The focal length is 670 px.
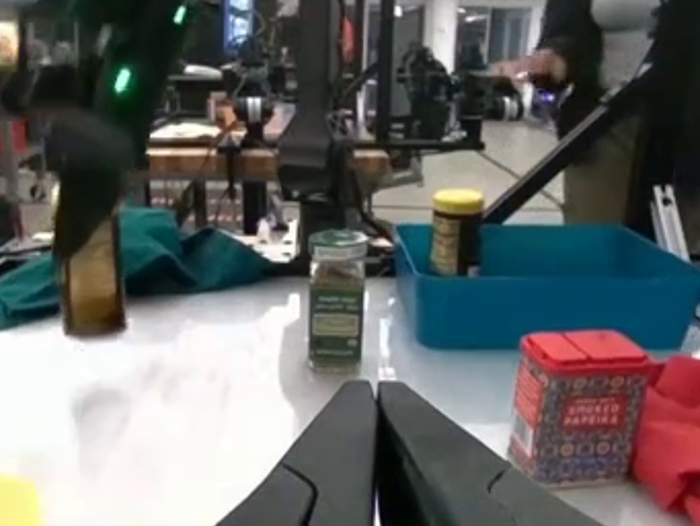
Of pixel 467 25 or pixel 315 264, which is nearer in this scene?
pixel 315 264

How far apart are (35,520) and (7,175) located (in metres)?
4.71

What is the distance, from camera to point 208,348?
1.902 ft

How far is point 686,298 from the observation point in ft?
1.95

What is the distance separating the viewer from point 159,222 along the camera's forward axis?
74.0cm

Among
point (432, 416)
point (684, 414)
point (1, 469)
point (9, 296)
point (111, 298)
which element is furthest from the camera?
point (9, 296)

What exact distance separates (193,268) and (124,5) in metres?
0.33

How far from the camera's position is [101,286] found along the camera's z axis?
1.650 feet

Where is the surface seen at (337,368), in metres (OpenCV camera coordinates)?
(-0.011, 0.088, 0.550)

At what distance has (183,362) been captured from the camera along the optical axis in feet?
1.81

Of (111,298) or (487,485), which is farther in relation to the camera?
(111,298)

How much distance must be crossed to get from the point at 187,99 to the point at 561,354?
3.21 metres

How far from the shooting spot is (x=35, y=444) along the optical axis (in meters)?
0.43

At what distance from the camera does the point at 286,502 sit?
0.06m

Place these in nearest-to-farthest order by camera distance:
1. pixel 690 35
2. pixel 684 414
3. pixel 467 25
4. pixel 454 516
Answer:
1. pixel 454 516
2. pixel 684 414
3. pixel 690 35
4. pixel 467 25

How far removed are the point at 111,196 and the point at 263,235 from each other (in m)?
0.44

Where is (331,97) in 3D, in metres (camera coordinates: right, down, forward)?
(-0.020, -0.173, 0.708)

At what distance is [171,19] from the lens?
473mm

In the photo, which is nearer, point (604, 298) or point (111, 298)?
point (111, 298)

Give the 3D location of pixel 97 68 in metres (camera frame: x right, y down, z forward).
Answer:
(-0.174, -0.133, 0.455)

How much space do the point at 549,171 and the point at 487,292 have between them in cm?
25.7

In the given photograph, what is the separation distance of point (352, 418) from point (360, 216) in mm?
723

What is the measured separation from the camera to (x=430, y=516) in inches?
2.78
